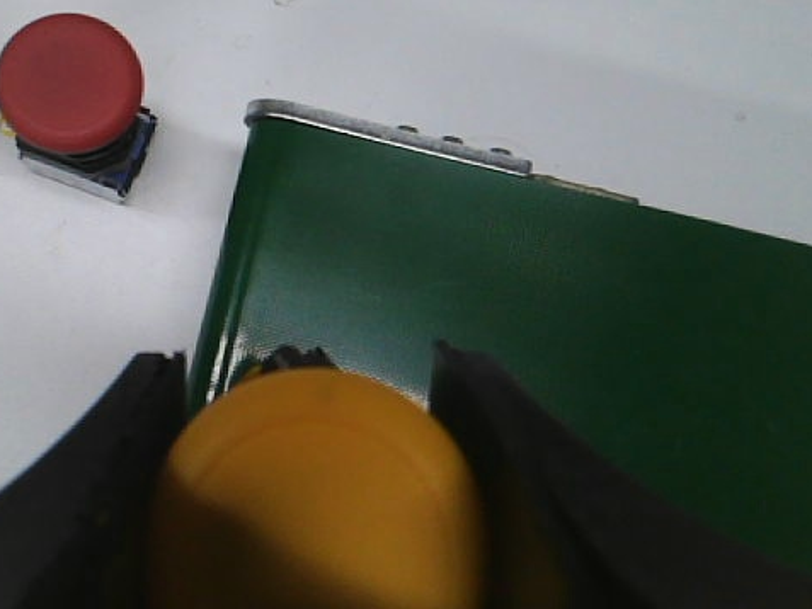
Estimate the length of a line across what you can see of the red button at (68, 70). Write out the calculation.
True span ≈ 3.8 cm
Endpoints: (68, 14), (68, 152)
Apparent span = 152 - 14 = 138 px
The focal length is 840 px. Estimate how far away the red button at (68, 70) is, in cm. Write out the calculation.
Distance from the camera = focal length · true span / apparent span = 840 · 3.8 / 138 = 23.1 cm
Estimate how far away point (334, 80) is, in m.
0.311
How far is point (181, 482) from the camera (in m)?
0.096
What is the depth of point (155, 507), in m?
0.093
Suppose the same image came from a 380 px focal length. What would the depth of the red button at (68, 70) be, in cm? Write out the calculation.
Distance from the camera = focal length · true span / apparent span = 380 · 3.8 / 138 = 10.5 cm
